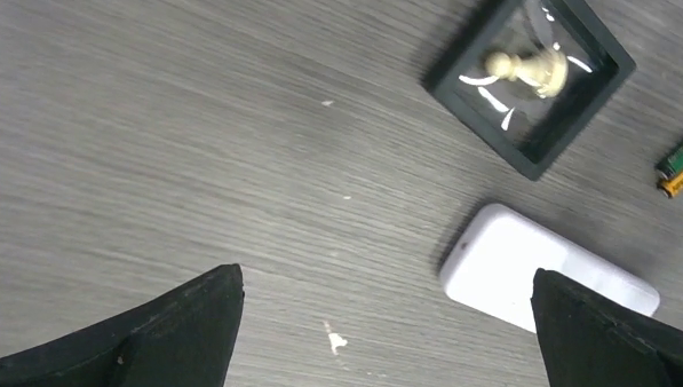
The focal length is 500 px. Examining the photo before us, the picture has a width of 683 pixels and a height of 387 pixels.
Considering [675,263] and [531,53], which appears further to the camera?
[675,263]

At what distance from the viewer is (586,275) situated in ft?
0.831

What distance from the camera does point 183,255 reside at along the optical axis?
9.30 inches

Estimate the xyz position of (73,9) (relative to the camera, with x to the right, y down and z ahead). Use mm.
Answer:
(-98, -67, 196)

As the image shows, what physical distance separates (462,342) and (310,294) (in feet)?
0.317

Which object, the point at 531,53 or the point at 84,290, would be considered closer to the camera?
the point at 531,53

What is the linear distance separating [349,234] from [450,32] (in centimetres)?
10.4

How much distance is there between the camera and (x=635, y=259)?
27.4cm

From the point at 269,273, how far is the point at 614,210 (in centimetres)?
19.0

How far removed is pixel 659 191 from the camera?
259 millimetres

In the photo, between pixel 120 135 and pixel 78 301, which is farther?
pixel 78 301

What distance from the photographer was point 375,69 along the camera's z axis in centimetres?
21.6

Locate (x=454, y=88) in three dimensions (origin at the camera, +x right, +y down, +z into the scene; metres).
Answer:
(0.050, -0.046, 0.215)

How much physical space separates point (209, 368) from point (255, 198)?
0.114m

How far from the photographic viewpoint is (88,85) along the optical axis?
0.206 m

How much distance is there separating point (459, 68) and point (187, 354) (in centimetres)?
15.2

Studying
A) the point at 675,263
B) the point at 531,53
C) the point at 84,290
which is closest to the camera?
the point at 531,53

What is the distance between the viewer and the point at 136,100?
0.687 feet

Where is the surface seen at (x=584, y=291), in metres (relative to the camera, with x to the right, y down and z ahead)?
(0.058, 0.024, 0.112)

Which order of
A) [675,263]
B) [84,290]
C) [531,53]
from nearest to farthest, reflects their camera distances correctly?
[531,53], [84,290], [675,263]

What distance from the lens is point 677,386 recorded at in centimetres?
6.7

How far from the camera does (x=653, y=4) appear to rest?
0.221m

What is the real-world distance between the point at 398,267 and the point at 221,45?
133mm
